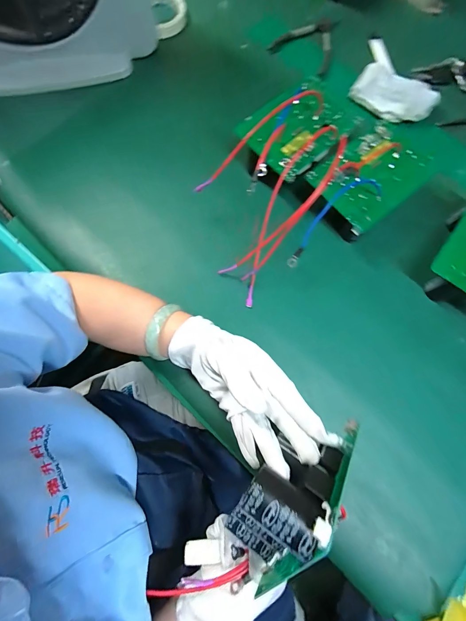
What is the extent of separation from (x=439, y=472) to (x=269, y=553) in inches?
9.18

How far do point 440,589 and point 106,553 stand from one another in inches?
14.21

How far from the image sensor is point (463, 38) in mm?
524

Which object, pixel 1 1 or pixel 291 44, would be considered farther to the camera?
pixel 291 44

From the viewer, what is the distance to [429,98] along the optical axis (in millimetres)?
467

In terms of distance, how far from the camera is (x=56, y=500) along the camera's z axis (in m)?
0.21

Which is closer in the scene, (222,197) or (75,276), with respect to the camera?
(75,276)

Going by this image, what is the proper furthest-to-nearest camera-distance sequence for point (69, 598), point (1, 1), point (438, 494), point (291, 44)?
point (291, 44), point (1, 1), point (438, 494), point (69, 598)

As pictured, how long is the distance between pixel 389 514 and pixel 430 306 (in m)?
0.27

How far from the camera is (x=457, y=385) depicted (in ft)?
1.25

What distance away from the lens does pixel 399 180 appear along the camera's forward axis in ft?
1.27

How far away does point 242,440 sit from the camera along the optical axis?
0.838 ft

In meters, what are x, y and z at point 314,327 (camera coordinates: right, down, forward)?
(0.120, 0.025, 0.423)

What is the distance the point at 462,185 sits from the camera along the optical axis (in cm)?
45.8

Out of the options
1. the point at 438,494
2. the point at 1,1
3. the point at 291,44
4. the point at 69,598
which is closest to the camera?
the point at 69,598

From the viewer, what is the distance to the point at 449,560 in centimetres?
32.7

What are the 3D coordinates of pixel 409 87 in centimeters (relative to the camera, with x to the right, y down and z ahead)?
(28.9, -36.5, 46.9)

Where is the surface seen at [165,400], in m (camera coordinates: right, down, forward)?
(-0.107, 0.143, 0.455)

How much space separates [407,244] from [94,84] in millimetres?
569

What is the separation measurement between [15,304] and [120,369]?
0.29 metres

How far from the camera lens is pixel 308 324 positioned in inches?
16.66

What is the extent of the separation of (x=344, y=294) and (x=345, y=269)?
36mm

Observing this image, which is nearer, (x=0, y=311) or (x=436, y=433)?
(x=0, y=311)
